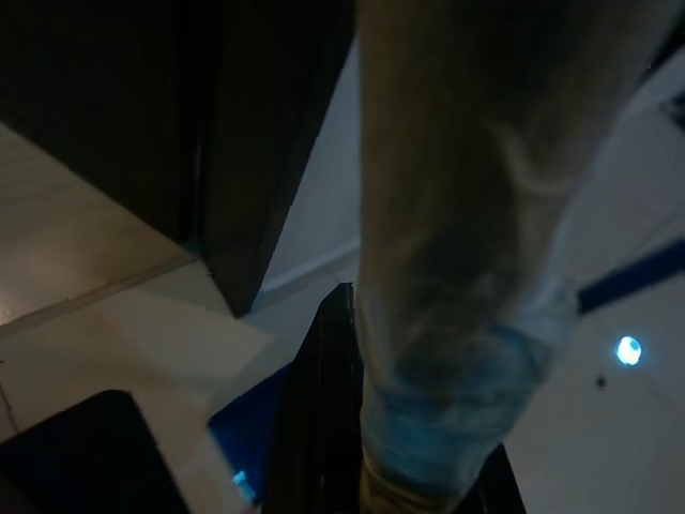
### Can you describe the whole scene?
The scene is a dimly lit indoor space with pale floor tiles and a dark door or panel at the upper left, beside a patch of wood-look floor. A large, blurry beige shape with a bluish lower part fills much of the middle. There is a flat blue object near the bottom, a dark blue bar at the right and a bright spot of light on the floor.

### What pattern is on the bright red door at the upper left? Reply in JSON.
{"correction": "The door or panel at the upper left is not bright red; it is very dark, nearly black.", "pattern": "none visible"}

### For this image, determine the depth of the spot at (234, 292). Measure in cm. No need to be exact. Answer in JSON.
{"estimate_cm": 77}

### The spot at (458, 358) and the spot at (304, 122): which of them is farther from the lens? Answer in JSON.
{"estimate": "spot at (304, 122)"}

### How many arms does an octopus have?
An octopus has eight arms.

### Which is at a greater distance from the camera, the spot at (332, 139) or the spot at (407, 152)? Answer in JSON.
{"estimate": "spot at (332, 139)"}

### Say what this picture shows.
A dim view down toward a pale tiled floor, with a large beige, fabric-like shape in front, a dark door or panel at the upper left and some blue objects on the floor.

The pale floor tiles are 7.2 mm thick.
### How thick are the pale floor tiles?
The pale floor tiles are 7.2 mm thick.

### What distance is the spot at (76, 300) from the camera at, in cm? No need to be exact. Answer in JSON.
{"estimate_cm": 76}

